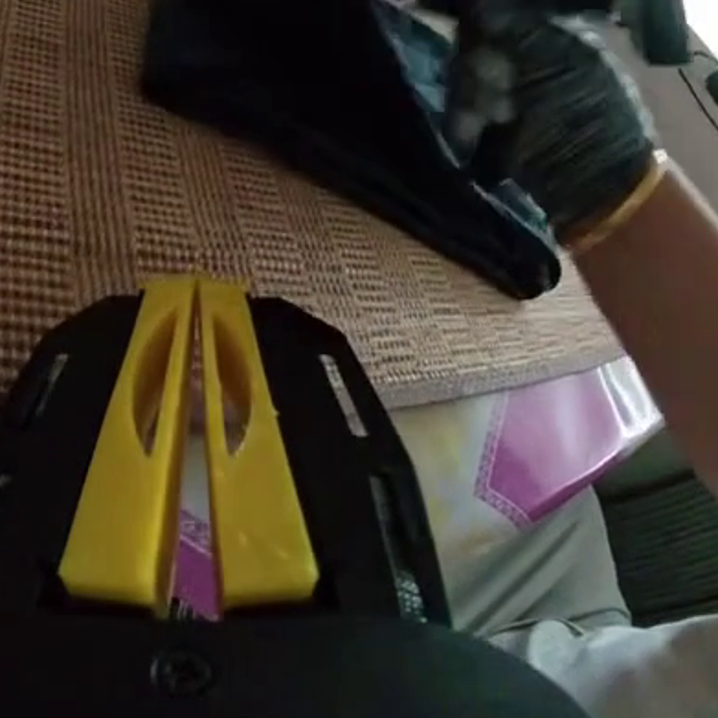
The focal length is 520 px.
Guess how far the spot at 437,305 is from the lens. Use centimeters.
roughly 36.7 centimeters
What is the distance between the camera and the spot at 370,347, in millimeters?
roughly 304 millimeters
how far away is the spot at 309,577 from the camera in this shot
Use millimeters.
roughly 69 millimeters
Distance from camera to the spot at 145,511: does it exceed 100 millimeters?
no
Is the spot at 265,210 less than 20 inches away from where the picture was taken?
yes
